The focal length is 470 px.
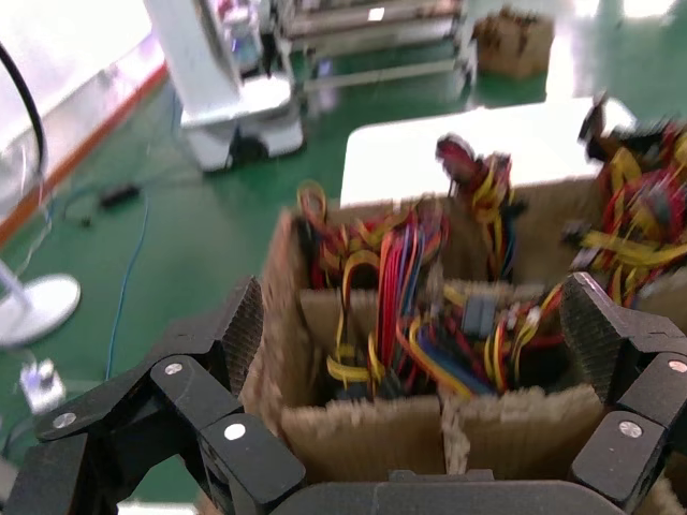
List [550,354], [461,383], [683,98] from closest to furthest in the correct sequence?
1. [461,383]
2. [550,354]
3. [683,98]

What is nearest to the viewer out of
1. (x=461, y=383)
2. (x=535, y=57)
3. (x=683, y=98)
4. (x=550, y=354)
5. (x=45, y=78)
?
(x=461, y=383)

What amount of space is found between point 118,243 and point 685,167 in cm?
250.5

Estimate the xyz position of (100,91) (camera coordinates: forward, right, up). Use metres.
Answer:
(3.786, -1.883, 1.292)

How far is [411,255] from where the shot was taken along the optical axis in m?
0.274

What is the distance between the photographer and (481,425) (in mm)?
228

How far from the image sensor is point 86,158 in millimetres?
3334

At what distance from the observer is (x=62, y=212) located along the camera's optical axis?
2.762 m

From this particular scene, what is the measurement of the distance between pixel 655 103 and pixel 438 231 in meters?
2.576

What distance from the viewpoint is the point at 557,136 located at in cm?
84.1

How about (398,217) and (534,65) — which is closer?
(398,217)

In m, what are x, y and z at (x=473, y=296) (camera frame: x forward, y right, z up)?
(0.252, 0.072, -0.022)

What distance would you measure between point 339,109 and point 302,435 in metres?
2.897

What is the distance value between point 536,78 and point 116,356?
2.615 meters

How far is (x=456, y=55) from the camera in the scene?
294.0cm

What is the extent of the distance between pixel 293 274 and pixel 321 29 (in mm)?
2578

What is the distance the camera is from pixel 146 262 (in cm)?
222.4

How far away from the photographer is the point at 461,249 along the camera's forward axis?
362 mm

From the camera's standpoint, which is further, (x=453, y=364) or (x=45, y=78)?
(x=45, y=78)

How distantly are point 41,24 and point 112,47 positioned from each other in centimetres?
75.3

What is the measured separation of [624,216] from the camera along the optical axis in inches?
9.79

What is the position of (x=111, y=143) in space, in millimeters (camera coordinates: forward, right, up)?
(3444, -1639, 811)

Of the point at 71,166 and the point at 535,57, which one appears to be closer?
the point at 535,57
